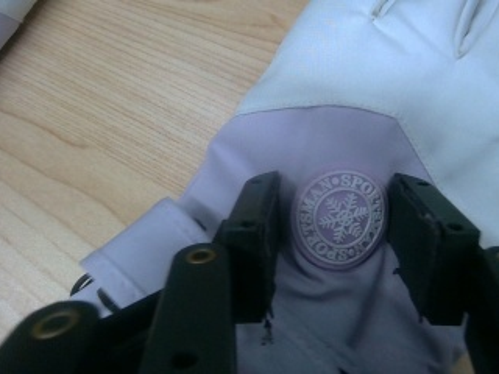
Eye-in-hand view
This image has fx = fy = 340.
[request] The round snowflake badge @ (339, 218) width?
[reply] 2.5 centimetres
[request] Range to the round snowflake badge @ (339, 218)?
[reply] 9.5 centimetres
